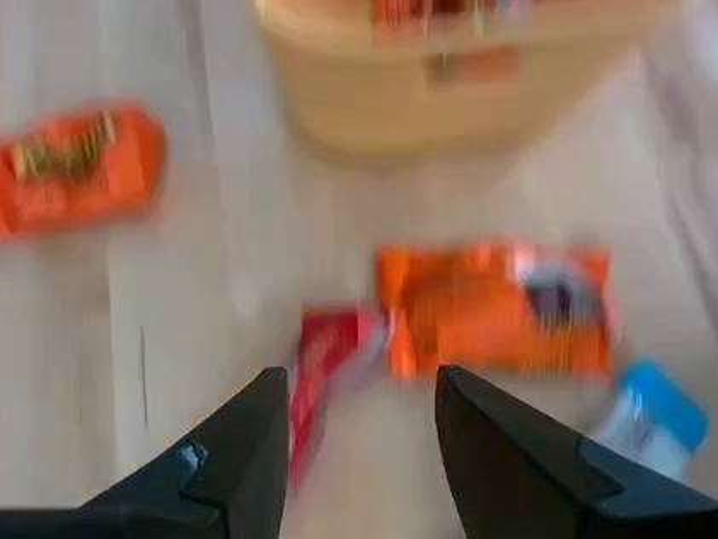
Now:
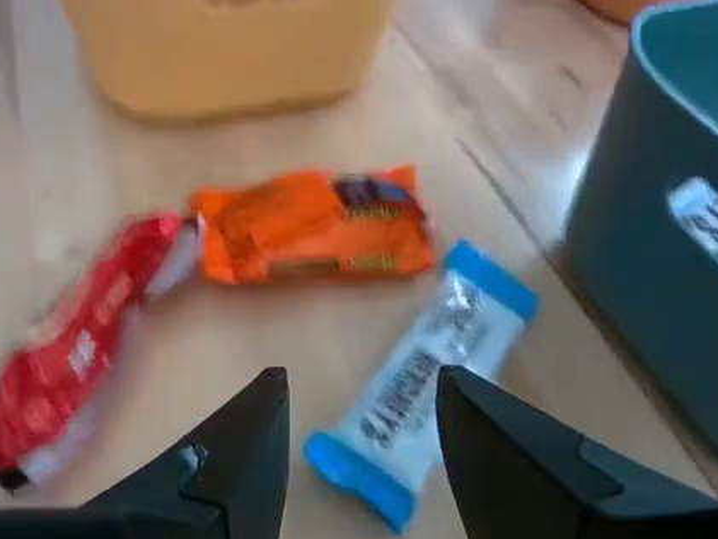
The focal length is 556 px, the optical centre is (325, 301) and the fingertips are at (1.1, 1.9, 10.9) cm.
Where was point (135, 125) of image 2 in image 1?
[324, 155]
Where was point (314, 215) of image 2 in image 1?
[498, 308]
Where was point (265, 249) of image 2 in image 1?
[446, 339]
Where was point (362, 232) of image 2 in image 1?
[544, 332]
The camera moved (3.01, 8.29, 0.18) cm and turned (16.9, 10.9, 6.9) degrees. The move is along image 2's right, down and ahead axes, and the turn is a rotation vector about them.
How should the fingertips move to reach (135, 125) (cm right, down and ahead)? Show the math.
In image 1: (324, 155)
Lens distortion: small
Without the rotation = (324, 155) rotated by (-16.9, -10.9, -6.9) degrees = (211, 329)
Parallax in y = 329 − 125 = 204 px
Pixels from centre = 329 − 301 = 28 px
Depth = (focal length × move down − pixels from centre × move ahead) / parallax = (556 × 8.29 − 28 × 0.18) / 204 = (4609.24 − 5.04) / 204 = 4604.2 / 204 = 22.6 cm
Right of the camera = (x − centre x) × depth / focal length = (135 − 325) × 22.6 / 556 = -7.7 cm
Down from the camera = (y − centre y) × depth / focal length = (125 − 301) × 22.6 / 556 = -7.2 cm
Offset = (right, down, depth) − fingertips = (-7.7, -7.2, 22.6) − (1.1, 1.9, 10.9) = (-8.8, -9.1, 11.7) cm
Is that point where the fingertips would close? no
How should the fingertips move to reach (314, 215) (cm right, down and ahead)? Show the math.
In image 1: (498, 308)
Lens distortion: small
Without the rotation = (498, 308) rotated by (-16.9, -10.9, -6.9) degrees = (401, 459)
Parallax in y = 459 − 215 = 244 px
Pixels from centre = 459 − 301 = 158 px
Depth = (focal length × move down − pixels from centre × move ahead) / parallax = (556 × 8.29 − 158 × 0.18) / 244 = (4609.24 − 28.44) / 244 = 4580.8 / 244 = 18.8 cm
Right of the camera = (x − centre x) × depth / focal length = (314 − 325) × 18.8 / 556 = -0.4 cm
Down from the camera = (y − centre y) × depth / focal length = (215 − 301) × 18.8 / 556 = -2.9 cm
Offset = (right, down, depth) − fingertips = (-0.4, -2.9, 18.8) − (1.1, 1.9, 10.9) = (-1.5, -4.8, 7.9) cm
Is that point where the fingertips would close? no
